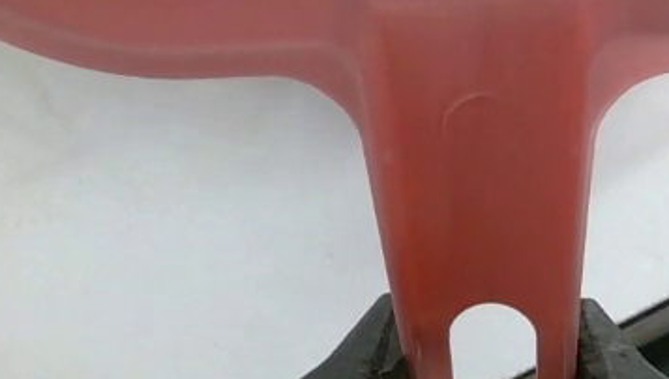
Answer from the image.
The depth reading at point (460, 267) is 0.102 m.
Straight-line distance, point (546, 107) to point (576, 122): 0.004 m.
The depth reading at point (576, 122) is 0.092 m.
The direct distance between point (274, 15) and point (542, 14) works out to 0.033 m.
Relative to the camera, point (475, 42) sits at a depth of 0.092 m.
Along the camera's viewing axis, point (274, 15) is 0.102 m out.
